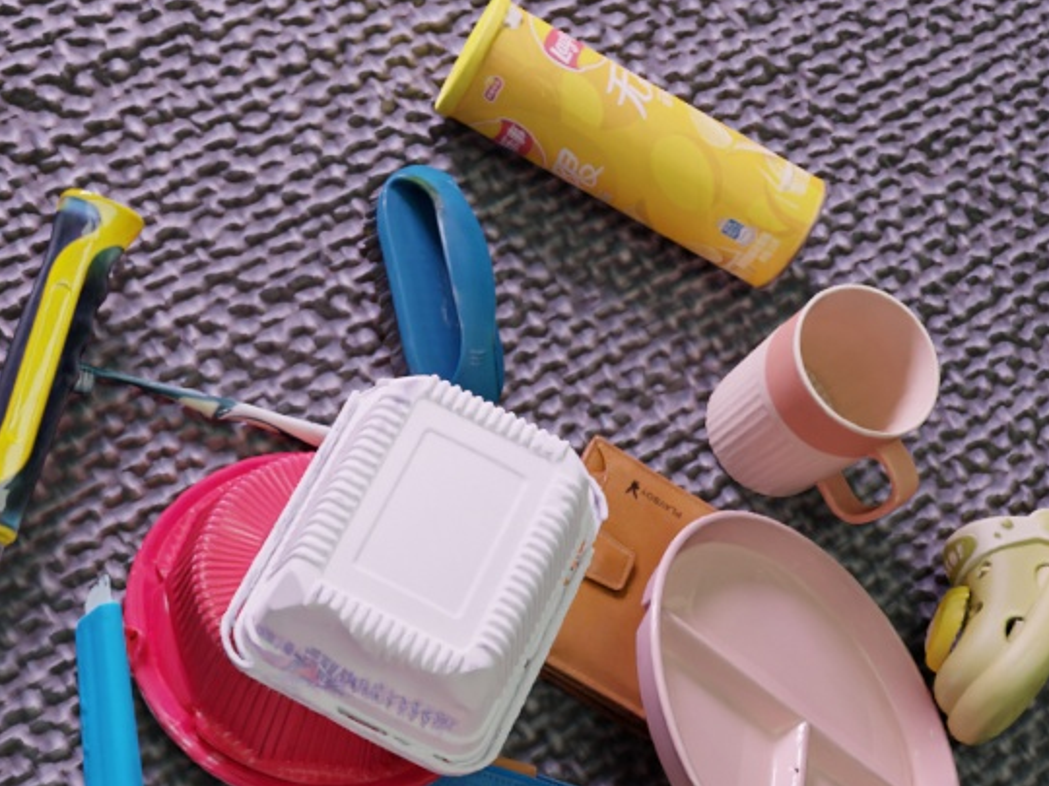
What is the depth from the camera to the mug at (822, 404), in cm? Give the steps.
Opposite edges: (843, 284), (844, 521)
Actual size across the view: about 12.7 cm
Size in the image = sqrt((844 - 843)^2 + (521 - 284)^2) = 237 px
Focal length: about 1780 px
Distance from the camera = focal length * actual size / size in the image = 1780 * 12.7 / 237 = 95.4 cm
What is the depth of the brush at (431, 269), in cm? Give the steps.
Opposite edges: (421, 164), (473, 393)
Actual size across the view: about 12.2 cm
Size in the image = sqrt((473 - 421)^2 + (393 - 164)^2) = 235 px
Distance from the camera = focal length * actual size / size in the image = 1780 * 12.2 / 235 = 92.4 cm
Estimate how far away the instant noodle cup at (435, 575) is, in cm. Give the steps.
Opposite edges: (500, 406), (339, 726)
Actual size across the view: about 16.1 cm
Size in the image = sqrt((500 - 339)^2 + (726 - 406)^2) = 358 px
Distance from the camera = focal length * actual size / size in the image = 1780 * 16.1 / 358 = 80.1 cm
